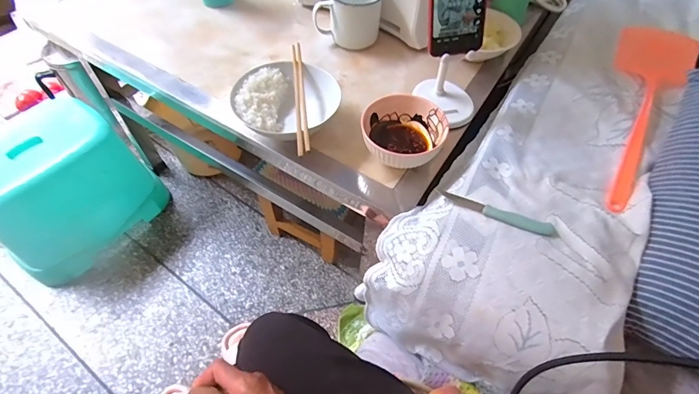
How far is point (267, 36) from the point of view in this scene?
0.712 metres

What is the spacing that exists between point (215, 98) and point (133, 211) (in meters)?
0.622

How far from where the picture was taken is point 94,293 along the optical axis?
96.1cm

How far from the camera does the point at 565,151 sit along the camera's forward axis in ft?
1.860

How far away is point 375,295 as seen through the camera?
0.488 meters

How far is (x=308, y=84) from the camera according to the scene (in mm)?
584

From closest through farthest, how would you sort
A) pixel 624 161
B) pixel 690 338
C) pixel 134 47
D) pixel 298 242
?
pixel 690 338, pixel 624 161, pixel 134 47, pixel 298 242

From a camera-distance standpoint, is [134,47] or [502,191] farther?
[134,47]

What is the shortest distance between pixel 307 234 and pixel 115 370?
52.7 centimetres

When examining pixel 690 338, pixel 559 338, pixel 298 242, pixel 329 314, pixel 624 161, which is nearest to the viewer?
pixel 559 338

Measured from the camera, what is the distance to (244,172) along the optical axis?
2.675ft

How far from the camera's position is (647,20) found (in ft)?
2.403

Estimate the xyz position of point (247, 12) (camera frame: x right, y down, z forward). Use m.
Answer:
(-0.206, -0.373, 0.764)

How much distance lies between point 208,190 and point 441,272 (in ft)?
2.978

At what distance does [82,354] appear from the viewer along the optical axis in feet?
2.874

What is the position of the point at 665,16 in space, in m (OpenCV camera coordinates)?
(0.601, -0.342, 0.720)

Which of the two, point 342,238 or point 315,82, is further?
point 342,238

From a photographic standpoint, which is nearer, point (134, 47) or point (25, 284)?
point (134, 47)

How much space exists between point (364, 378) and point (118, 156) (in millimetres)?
823

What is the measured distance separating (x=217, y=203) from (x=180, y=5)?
544 mm

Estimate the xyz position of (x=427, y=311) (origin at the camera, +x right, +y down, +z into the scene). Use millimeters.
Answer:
(90, 131, 436)

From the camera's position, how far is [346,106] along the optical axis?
0.619 metres

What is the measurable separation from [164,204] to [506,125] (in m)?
0.958
